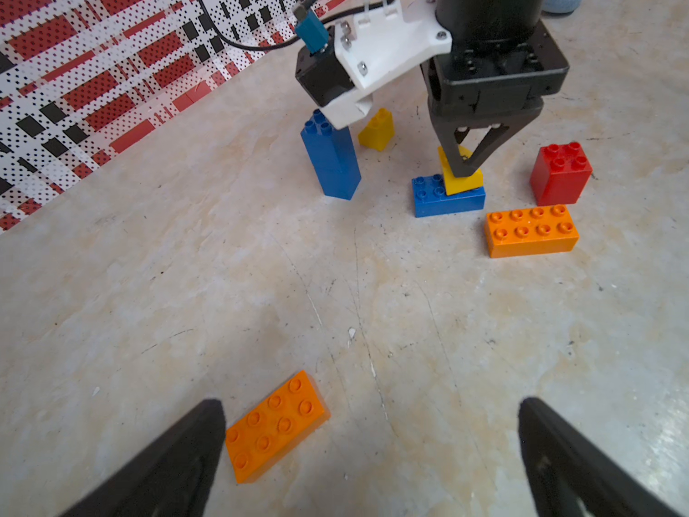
If the loose orange brick at pixel column 276, row 424 were pushed directly away from the blue brick at pixel column 439, row 201, would it move to the right or left in the image?
Answer:
Left.
Tap the blue brick at pixel column 439, row 201 on its left side, camera view. Does the blue brick at pixel column 439, row 201 end up farther or closer, relative to the loose orange brick at pixel column 276, row 424?
Answer:
Farther.
If a sonar at the camera pinged, whose echo would come back last, the spare yellow brick at pixel column 378, row 130 or the loose orange brick at pixel column 276, row 424?
Answer:
The spare yellow brick.
A gripper starting at the camera moves straight at a fixed speed. Which of the spare yellow brick at pixel column 378, row 130 or the loose orange brick at pixel column 276, row 424 takes less time to reach?
Answer:
The loose orange brick.
